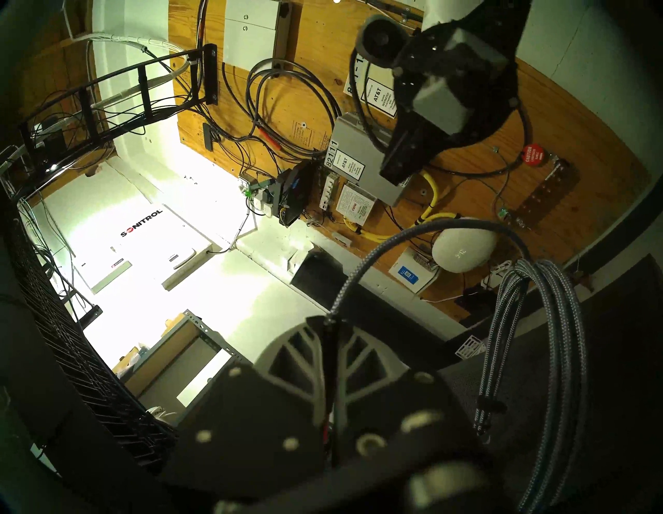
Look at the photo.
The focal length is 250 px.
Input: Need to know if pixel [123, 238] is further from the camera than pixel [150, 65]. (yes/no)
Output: yes
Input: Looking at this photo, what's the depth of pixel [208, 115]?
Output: approximately 1.47 m
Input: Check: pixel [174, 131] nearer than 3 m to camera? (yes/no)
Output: yes
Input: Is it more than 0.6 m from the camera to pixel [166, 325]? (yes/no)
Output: yes
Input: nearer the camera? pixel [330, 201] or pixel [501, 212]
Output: pixel [501, 212]
